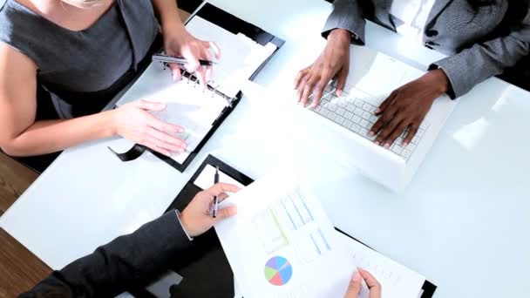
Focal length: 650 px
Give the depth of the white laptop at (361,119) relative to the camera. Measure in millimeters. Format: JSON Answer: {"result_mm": 1443}
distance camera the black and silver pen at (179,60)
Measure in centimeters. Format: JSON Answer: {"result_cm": 149.2}
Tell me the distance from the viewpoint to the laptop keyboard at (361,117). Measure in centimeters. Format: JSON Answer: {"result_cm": 144.6}
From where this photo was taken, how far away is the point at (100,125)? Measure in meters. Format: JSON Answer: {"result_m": 1.441}
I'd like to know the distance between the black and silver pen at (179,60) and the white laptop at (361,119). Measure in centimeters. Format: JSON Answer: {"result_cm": 43.6}
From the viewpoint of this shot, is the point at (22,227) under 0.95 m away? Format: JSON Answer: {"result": false}
